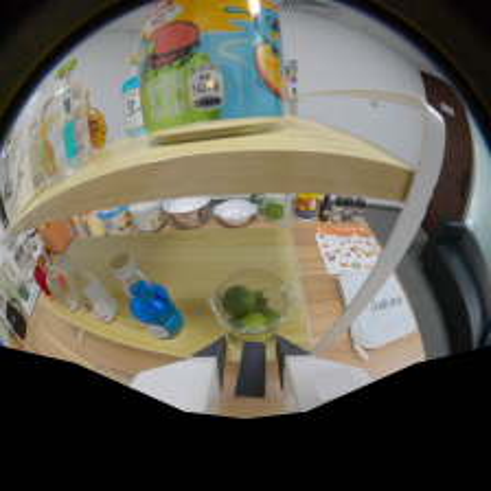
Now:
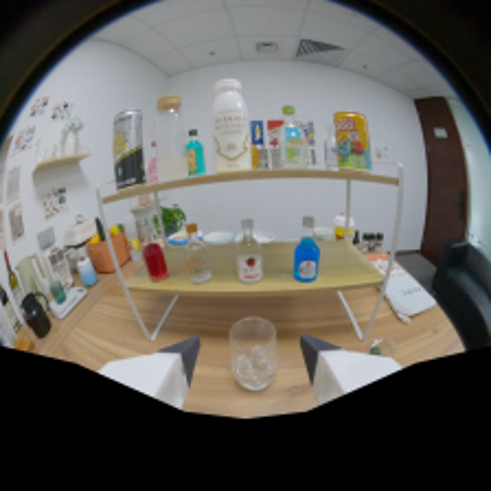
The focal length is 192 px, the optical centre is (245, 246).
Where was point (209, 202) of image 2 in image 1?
hidden
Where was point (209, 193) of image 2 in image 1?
hidden
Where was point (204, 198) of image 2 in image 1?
hidden
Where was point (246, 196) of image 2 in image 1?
hidden
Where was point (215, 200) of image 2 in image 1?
hidden
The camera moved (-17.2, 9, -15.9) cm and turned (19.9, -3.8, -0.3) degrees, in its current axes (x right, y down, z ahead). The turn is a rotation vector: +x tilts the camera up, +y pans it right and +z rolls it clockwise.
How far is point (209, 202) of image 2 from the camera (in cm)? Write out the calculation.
In image 1: hidden, so can't triangulate
Estimated depth ≈ 209.5 cm
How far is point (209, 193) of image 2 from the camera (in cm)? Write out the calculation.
In image 1: hidden, so can't triangulate
Estimated depth ≈ 205.7 cm
